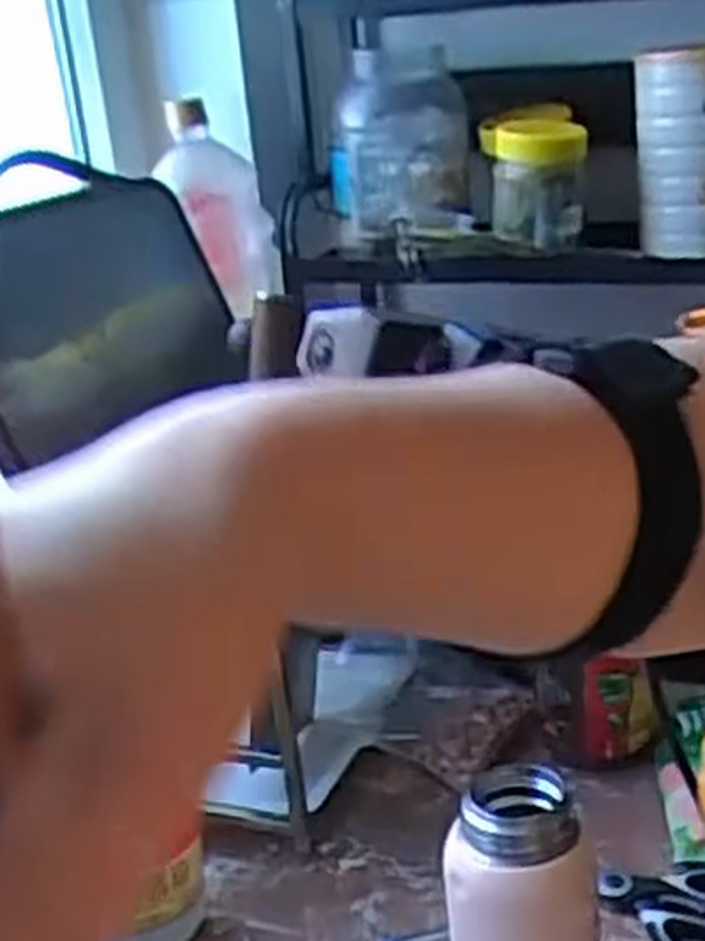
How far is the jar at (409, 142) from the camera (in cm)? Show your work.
Edge pixels: (384, 48), (384, 235)
Actual span ≈ 15.0 cm
Apparent span = 235 - 48 = 187 px
Focal length ≈ 1220 px
Distance = focal length × actual span / apparent span = 1220 × 15.0 / 187 = 97.9 cm
